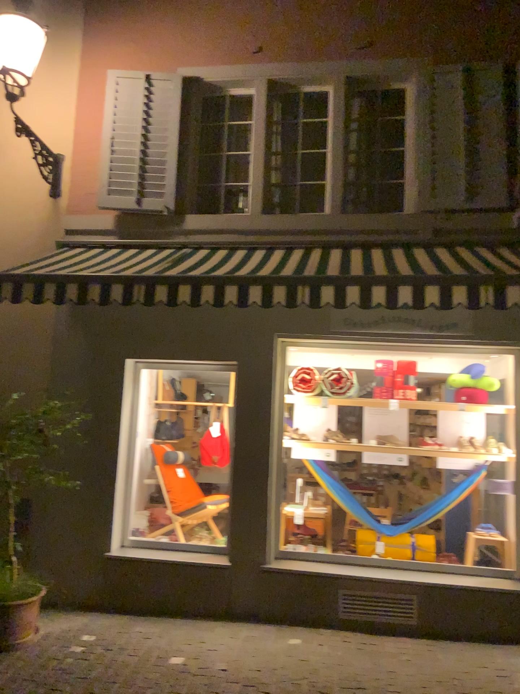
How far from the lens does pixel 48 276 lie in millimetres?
4238

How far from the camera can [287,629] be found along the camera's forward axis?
473 cm

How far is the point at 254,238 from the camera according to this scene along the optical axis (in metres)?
4.86

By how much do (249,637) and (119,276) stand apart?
292 cm

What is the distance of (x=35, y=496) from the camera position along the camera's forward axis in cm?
462

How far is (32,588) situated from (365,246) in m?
3.60

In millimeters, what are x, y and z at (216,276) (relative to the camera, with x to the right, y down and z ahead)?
(-305, -454, 4156)

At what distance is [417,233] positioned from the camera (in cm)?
476

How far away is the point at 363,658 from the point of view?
4.03 m

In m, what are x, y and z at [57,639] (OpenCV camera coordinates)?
(-1.49, 2.21, 4.25)

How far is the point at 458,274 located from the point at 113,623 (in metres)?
3.73

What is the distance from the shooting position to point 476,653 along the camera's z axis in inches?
169

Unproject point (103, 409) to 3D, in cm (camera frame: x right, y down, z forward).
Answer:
(-135, 60, 498)

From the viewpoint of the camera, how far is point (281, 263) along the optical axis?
169 inches

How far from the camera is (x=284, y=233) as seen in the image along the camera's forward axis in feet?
16.4
